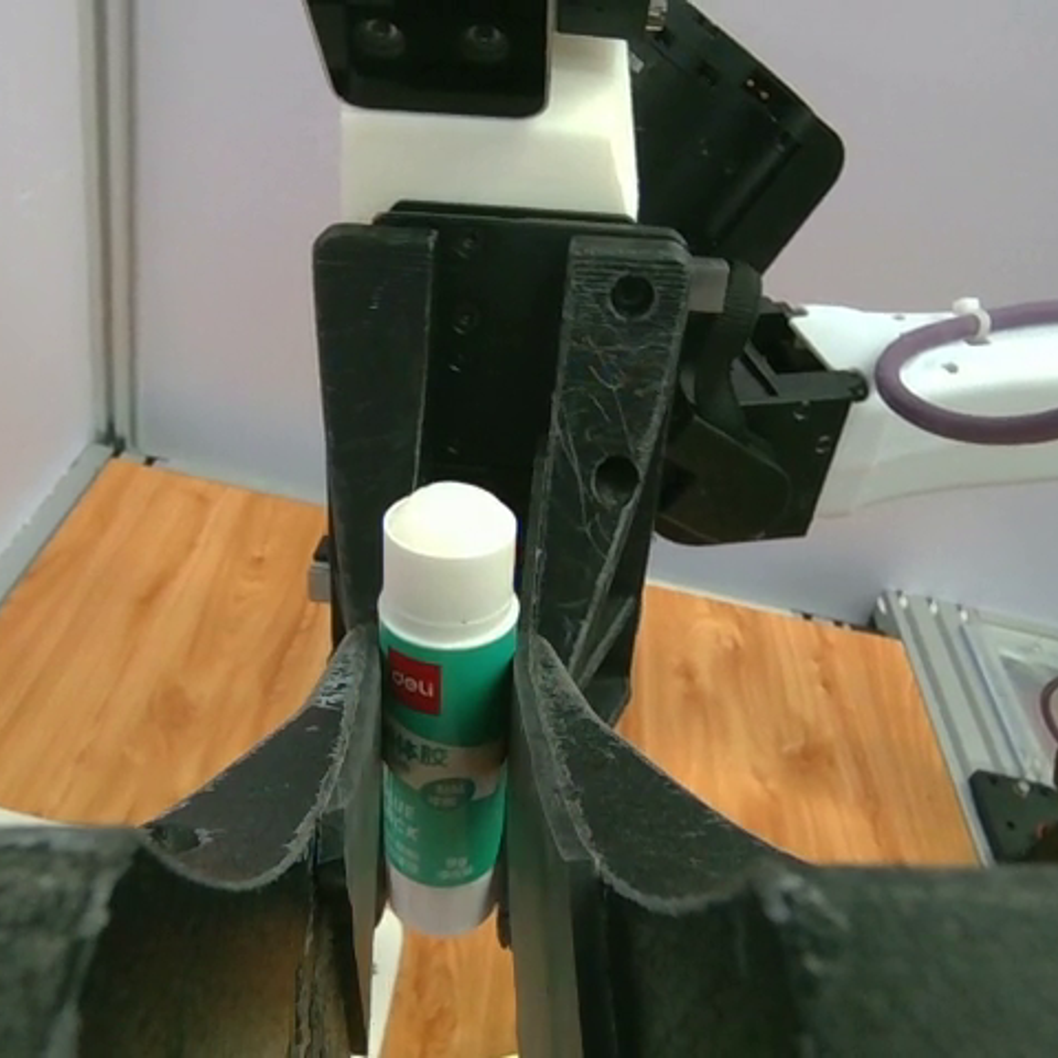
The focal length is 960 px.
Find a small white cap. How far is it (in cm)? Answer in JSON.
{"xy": [446, 605], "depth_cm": 12.2}
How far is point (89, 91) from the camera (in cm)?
67.7
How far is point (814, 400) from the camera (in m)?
0.280
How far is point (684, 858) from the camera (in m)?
0.070
